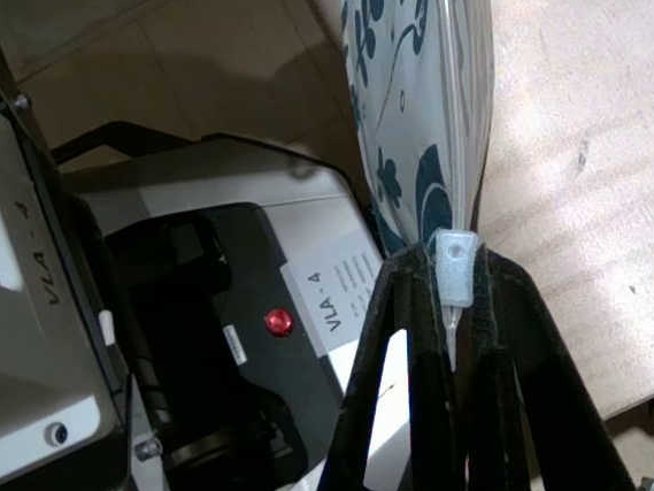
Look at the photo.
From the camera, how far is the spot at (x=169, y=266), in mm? About 855 millimeters
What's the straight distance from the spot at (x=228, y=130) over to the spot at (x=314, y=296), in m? About 0.449 meters
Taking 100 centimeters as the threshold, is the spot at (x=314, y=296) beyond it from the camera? No
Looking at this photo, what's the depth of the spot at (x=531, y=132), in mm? About 221 millimeters
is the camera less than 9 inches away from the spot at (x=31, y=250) No
